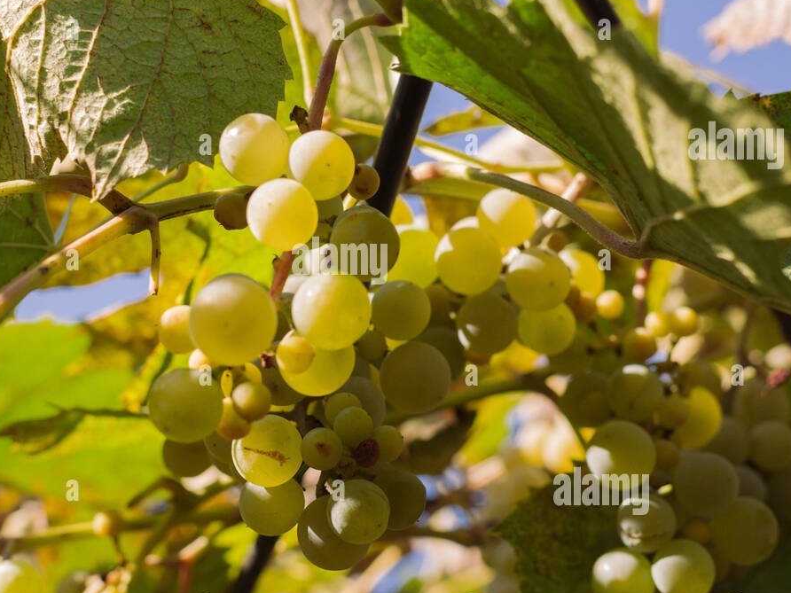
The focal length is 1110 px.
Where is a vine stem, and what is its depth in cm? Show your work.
Location: (532, 194)
Opposite edges: (421, 164), (646, 247)
Size in pixels = √((646 − 421)² + (247 − 164)²) = 240 px
Physical size ≈ 4.5 cm
Distance = focal length × physical size ÷ size in pixels = 1110 × 4.5 ÷ 240 = 20.8 cm
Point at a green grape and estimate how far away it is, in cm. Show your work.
Location: (232, 318)
Opposite edges: (229, 363), (236, 273)
Size in pixels = √((236 − 229)² + (363 − 273)²) = 90 px
Physical size ≈ 1.5 cm
Distance = focal length × physical size ÷ size in pixels = 1110 × 1.5 ÷ 90 = 18.5 cm
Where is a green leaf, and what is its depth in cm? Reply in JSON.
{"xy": [623, 129], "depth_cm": 17.9}
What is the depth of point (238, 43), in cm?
21.6
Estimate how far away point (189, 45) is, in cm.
21.5
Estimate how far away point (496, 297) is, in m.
0.242
